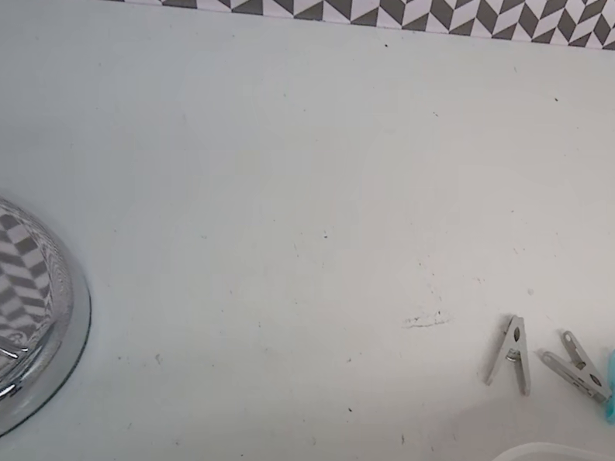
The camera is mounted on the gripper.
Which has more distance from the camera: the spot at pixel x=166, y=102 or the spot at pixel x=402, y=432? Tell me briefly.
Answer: The spot at pixel x=166, y=102 is farther.
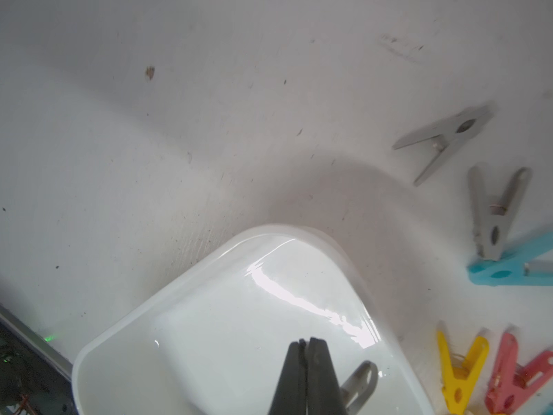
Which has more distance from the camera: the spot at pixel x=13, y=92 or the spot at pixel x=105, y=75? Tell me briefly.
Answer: The spot at pixel x=13, y=92 is farther.
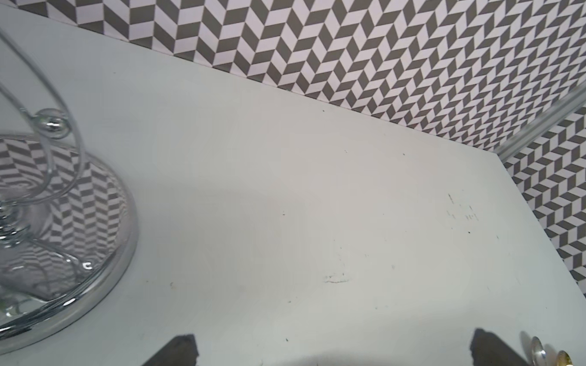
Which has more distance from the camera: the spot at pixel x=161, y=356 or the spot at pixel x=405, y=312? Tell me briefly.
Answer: The spot at pixel x=405, y=312 is farther.
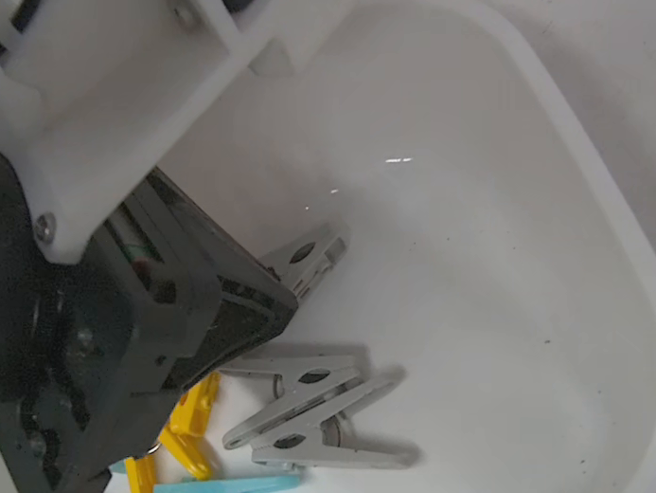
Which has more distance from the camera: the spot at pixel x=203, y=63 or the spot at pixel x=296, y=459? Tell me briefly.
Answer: The spot at pixel x=296, y=459 is farther.
